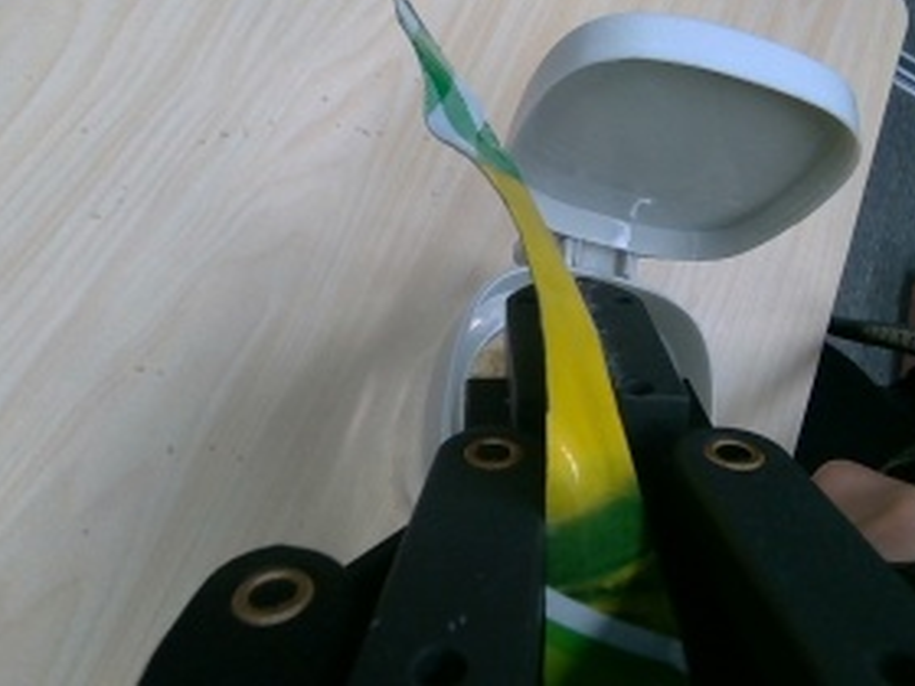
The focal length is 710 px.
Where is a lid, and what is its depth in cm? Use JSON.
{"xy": [681, 138], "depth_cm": 16.4}
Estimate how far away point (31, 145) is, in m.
0.276
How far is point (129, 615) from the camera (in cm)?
23.7
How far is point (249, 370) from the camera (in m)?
0.270
